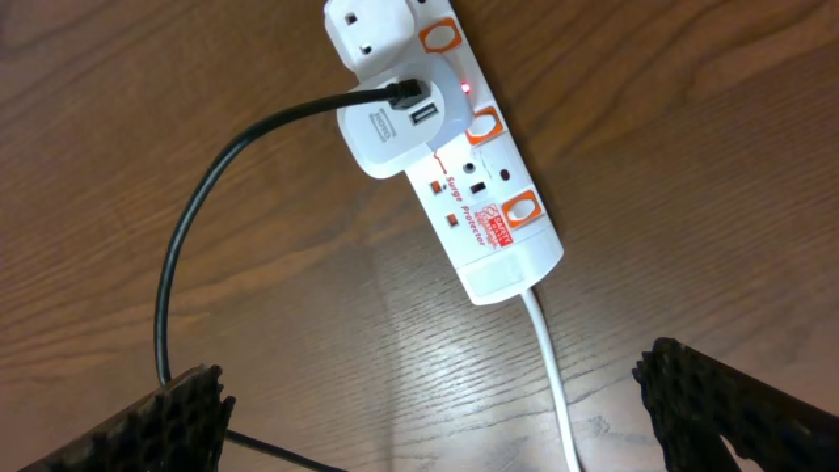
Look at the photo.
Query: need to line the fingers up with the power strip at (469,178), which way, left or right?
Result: Right
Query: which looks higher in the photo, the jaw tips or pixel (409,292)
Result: Pixel (409,292)
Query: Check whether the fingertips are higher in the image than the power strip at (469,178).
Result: No
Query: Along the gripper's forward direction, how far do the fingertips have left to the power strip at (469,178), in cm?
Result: 16.9 cm
